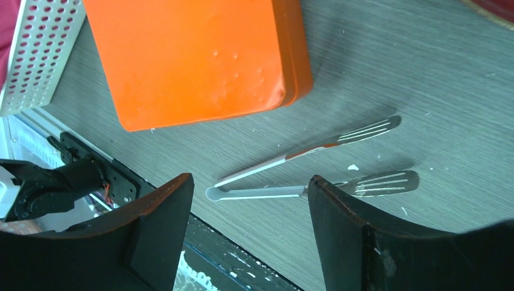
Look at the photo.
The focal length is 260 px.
Operator: Which way is the orange box at (204, 57) from the gripper, left or right?
Robot: left
Operator: If I wanted my jaws lined up with the white basket at (50, 18), how far would I slide sideways?
Robot: left: 256 millimeters
Operator: Suppose you drive the end effector forward by 100 millimeters. Would you still come up short of the orange box at (204, 57)?
Robot: yes
